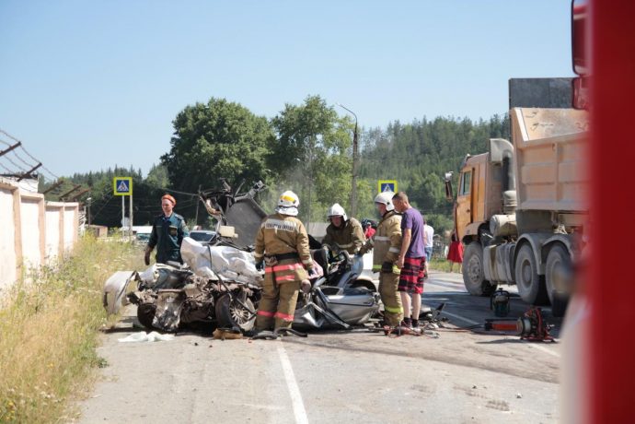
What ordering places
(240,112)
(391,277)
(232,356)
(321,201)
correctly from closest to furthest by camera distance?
(232,356)
(391,277)
(321,201)
(240,112)

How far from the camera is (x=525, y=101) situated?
14.6 meters

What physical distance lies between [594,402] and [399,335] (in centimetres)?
952

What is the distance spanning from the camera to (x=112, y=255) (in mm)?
19891

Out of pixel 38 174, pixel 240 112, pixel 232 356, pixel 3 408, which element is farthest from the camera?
pixel 240 112

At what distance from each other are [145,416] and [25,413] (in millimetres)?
1021

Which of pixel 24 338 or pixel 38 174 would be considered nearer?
pixel 24 338

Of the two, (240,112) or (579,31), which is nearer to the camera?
(579,31)

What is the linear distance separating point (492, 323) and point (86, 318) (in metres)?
5.35

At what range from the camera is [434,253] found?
59.5 meters

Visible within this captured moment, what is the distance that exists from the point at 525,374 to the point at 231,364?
117 inches

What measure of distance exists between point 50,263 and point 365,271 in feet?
41.9

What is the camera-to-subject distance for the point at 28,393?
19.9ft

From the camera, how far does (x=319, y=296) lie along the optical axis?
1104cm

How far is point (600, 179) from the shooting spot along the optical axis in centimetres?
128

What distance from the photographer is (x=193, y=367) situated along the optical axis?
8.49 meters

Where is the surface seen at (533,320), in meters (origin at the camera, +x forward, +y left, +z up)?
(10.62, -2.75, -1.38)

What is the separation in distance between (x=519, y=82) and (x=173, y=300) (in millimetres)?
7490

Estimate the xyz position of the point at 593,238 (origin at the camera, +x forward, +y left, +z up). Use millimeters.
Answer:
(1331, -440, -42)

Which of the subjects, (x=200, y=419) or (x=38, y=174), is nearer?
(x=200, y=419)

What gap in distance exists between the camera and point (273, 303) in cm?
1060

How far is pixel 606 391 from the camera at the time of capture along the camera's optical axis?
1.28m

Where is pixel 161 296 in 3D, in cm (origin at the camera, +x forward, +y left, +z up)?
(1077, 201, -109)
